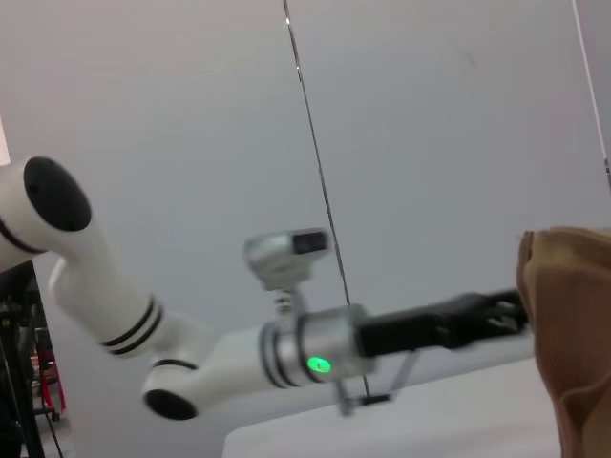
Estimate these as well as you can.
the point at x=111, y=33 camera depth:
29.7 in
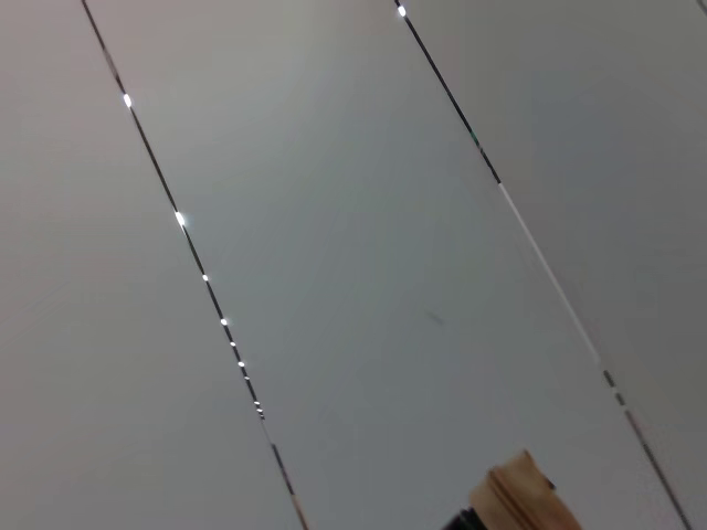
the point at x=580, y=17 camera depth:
26.9 in
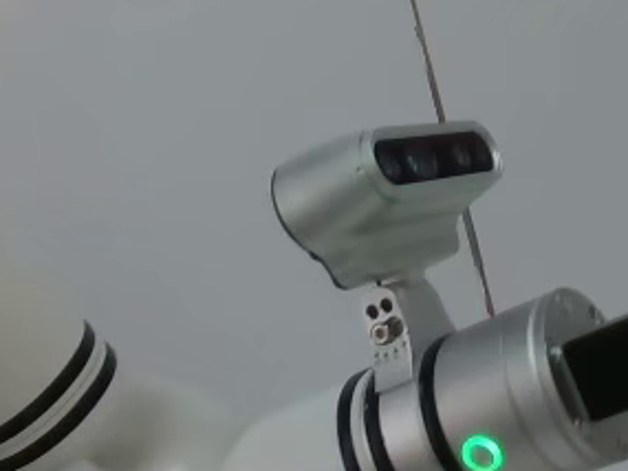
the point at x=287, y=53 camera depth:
30.7 in
